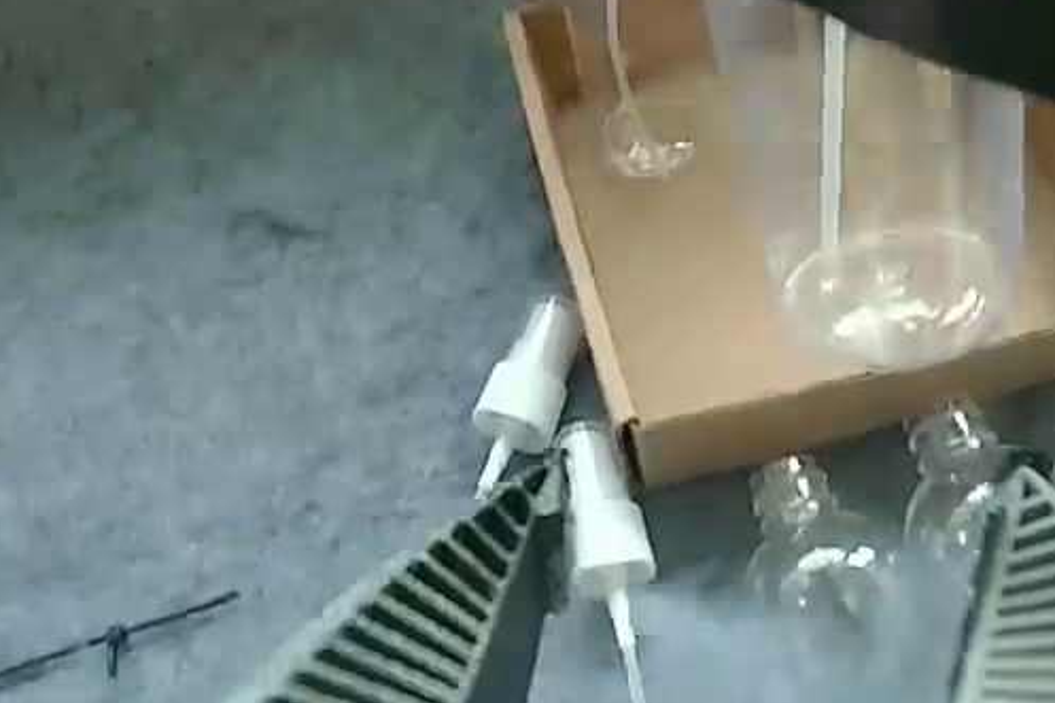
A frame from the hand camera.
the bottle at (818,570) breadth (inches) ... 2
